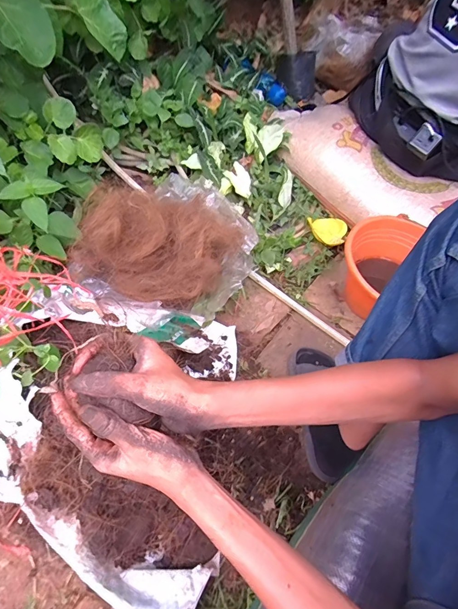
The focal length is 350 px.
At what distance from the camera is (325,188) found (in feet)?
3.056

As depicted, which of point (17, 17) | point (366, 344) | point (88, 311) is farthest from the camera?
point (88, 311)

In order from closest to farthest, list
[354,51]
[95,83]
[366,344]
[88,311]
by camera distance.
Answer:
1. [366,344]
2. [88,311]
3. [95,83]
4. [354,51]

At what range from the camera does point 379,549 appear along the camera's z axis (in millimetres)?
455

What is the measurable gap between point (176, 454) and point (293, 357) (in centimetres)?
45.0

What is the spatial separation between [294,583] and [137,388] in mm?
219

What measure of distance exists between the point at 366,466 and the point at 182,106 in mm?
899

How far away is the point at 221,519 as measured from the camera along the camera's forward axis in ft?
1.041

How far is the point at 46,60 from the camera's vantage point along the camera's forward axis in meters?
0.575

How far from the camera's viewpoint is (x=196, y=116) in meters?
0.927

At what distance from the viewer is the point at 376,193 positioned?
85.8 centimetres

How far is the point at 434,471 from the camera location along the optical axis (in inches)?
15.47

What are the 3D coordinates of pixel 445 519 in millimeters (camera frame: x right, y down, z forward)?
(233, 232, 365)

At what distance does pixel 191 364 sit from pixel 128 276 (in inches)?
9.08

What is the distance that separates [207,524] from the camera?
314 mm

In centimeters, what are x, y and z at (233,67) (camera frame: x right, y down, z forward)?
(1.3, -68.7, 106.3)

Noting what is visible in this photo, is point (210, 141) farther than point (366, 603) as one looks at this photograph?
Yes

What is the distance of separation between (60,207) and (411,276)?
0.750 metres

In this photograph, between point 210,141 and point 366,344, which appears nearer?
point 366,344

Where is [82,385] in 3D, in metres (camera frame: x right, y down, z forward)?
(-0.130, 0.072, 0.316)

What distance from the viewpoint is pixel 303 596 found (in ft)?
0.957

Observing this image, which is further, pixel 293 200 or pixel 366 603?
pixel 293 200

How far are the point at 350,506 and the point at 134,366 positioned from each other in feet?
1.293
